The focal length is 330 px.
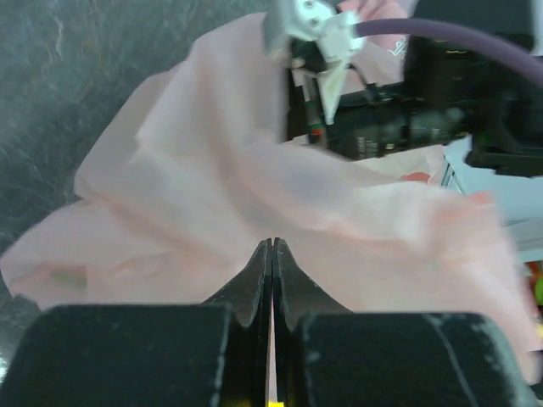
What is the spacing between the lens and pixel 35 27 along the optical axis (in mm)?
332

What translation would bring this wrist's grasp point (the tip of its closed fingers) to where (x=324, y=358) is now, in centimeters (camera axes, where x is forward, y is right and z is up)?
(-11.8, 0.6, 0.4)

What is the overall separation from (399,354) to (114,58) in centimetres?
43.7

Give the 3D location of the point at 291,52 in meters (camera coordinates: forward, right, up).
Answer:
(0.195, 0.009, 0.090)

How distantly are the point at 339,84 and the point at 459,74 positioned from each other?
7.3 cm

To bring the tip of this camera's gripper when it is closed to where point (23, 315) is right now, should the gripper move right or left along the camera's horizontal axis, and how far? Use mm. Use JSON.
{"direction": "left", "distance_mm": 229}

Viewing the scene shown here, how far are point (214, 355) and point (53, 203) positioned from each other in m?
0.362

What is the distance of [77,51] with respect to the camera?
0.354 metres

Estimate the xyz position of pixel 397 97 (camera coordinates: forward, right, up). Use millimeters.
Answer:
(250, 91, 81)

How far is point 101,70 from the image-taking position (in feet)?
1.200

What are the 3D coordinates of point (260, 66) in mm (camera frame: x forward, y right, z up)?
(264, -12, 110)

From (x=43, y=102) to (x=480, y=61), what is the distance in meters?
0.379

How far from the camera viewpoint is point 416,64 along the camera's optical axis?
210 millimetres

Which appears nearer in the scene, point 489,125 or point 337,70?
point 337,70

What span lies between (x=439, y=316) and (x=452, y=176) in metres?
0.956

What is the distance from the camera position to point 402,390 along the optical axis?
0.096ft

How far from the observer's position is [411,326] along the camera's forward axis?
0.108 feet

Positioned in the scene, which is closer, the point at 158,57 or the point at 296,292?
the point at 296,292

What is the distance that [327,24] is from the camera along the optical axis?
7.65 inches

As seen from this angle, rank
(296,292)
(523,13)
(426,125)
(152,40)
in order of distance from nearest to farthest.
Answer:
(296,292), (523,13), (426,125), (152,40)

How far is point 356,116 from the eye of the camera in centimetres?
24.9

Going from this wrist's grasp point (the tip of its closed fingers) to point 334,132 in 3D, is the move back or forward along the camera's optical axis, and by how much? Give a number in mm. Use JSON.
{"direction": "forward", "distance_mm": 99}

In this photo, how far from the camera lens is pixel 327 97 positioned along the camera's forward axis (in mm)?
223

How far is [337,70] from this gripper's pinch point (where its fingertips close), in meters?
0.126

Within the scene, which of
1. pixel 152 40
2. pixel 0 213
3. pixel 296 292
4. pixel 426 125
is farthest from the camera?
pixel 152 40

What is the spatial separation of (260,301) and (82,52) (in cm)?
39.1

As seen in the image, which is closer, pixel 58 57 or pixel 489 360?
pixel 489 360
